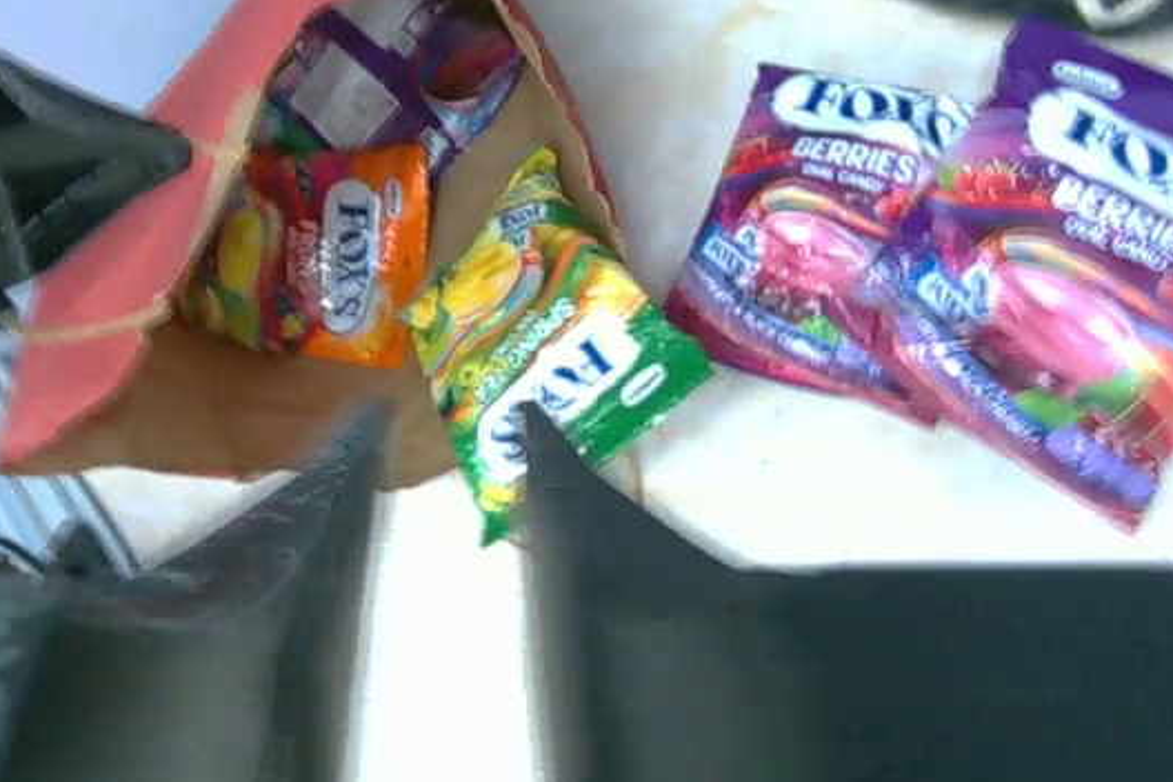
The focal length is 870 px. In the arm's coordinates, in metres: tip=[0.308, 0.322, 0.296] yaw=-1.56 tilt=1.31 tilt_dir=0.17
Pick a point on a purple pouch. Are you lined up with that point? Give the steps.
Purple pouch: pixel (1029, 285)
Going straight down, the gripper lands at: (795, 554)
Error right in the image: about 0.108 m
Error up in the image: about 0.088 m
Image right, in the arm's axes = (cos(yaw), sin(yaw)) = (cos(-1.56), sin(-1.56)) = (0.011, -1.000)
Image up, in the arm's axes = (-sin(yaw), cos(yaw)) = (1.000, 0.011)
Move = error right * image right + error up * image up = 0.108 * (0.011, -1.000) + 0.088 * (1.000, 0.011) = (0.089, -0.107) m
Target = tip + move = (0.308, 0.322) + (0.089, -0.107) = (0.397, 0.215) m
Length of the move = sqrt(0.089^2 + (-0.107)^2) = 0.139 m
Lined up (within 0.02 m)? 0.139 >= 0.02, so no
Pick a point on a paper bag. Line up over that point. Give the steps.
Paper bag: pixel (174, 385)
Going straight down, the gripper lands at: (795, 554)
Error right in the image: about -0.296 m
Error up in the image: about 0.097 m
Image right, in the arm's axes = (cos(yaw), sin(yaw)) = (cos(-1.56), sin(-1.56)) = (0.011, -1.000)
Image up, in the arm's axes = (-sin(yaw), cos(yaw)) = (1.000, 0.011)
Move = error right * image right + error up * image up = -0.296 * (0.011, -1.000) + 0.097 * (1.000, 0.011) = (0.094, 0.297) m
Target = tip + move = (0.308, 0.322) + (0.094, 0.297) = (0.402, 0.619) m
Length of the move = sqrt(0.094^2 + 0.297^2) = 0.312 m
Lined up before the move (within 0.02 m)? 0.312 >= 0.02, so no
